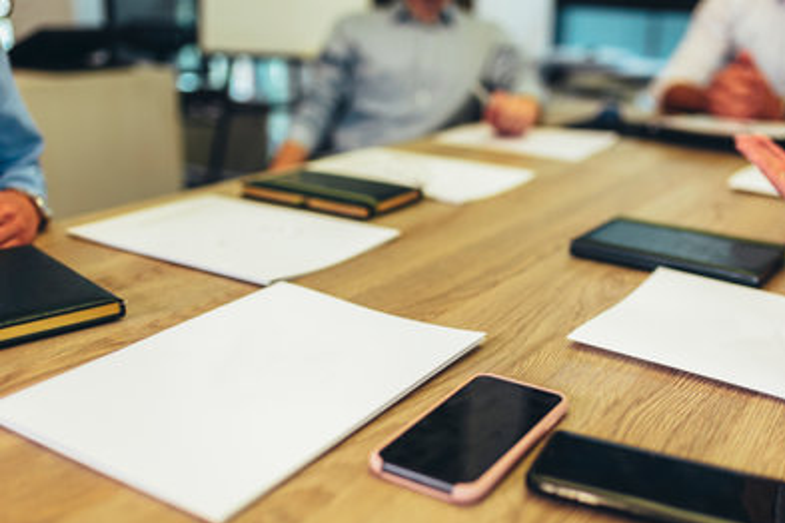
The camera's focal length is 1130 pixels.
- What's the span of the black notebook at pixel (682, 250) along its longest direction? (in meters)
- Maybe 0.19 meters.
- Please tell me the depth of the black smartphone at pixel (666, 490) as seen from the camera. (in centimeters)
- Looks like 65 centimeters.
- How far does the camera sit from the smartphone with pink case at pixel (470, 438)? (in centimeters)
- About 69 centimeters from the camera.
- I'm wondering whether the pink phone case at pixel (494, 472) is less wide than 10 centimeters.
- Yes
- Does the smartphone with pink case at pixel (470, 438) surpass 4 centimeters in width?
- Yes
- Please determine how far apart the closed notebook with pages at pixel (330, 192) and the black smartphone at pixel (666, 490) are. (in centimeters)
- Roughly 57 centimeters in a straight line.
